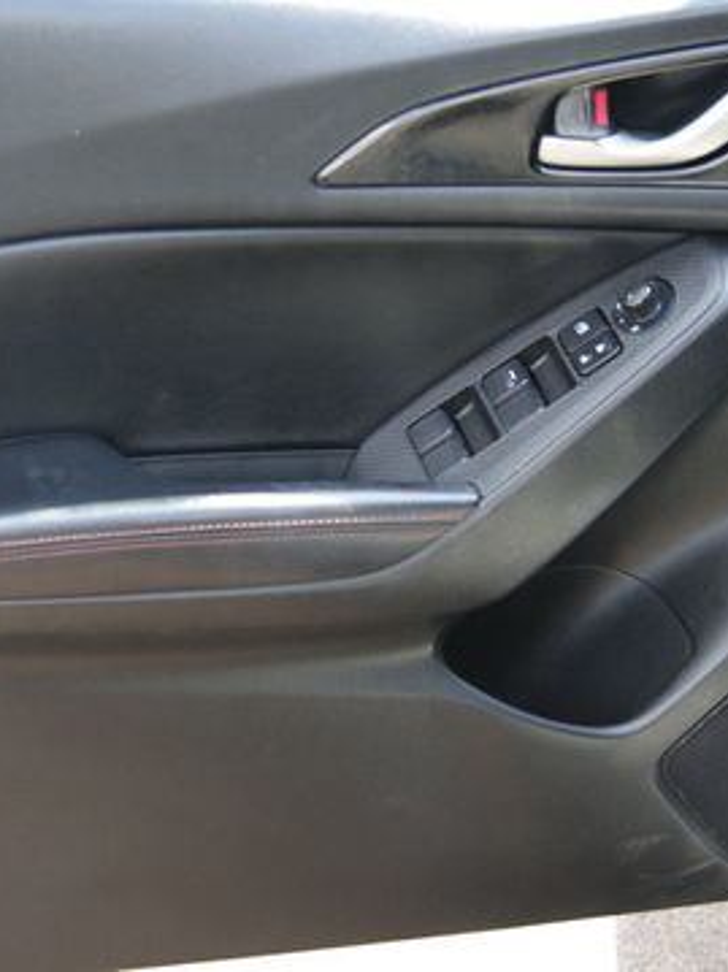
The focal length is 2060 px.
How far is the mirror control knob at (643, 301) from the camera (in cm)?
106.3
